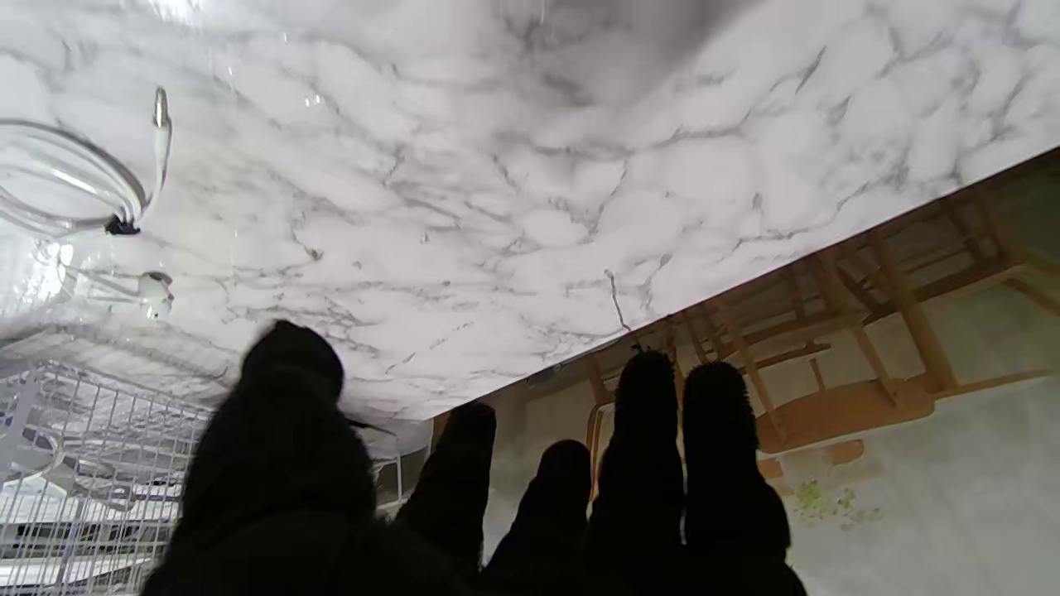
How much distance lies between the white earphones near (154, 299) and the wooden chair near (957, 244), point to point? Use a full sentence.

From the white earphones near (154, 299) to the wooden chair near (957, 244) it is 80.2 cm.

